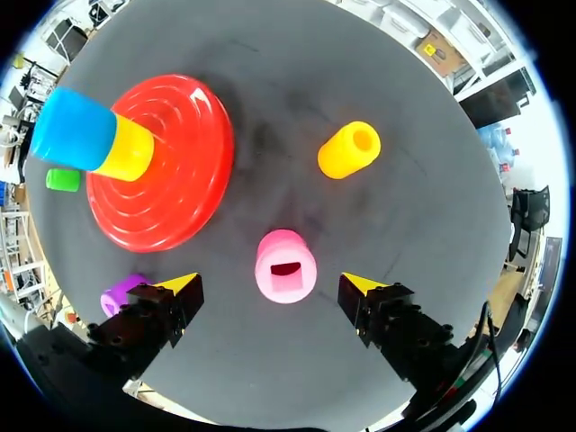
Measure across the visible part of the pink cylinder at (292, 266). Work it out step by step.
Actual size ≈ 3.3 cm
Endpoints: (256, 266), (316, 266)
Size in the image = 316 − 256 = 60 px
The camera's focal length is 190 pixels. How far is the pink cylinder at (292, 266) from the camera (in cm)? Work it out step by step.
Distance = focal length × actual size / size in the image = 190 × 3.3 / 60 = 10.4 cm
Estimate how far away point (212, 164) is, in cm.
13.1
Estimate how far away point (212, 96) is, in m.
0.13
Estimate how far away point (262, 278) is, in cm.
10.1
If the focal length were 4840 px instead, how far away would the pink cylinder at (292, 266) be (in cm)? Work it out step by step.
Distance = focal length × actual size / size in the image = 4840 × 3.3 / 60 = 266.2 cm
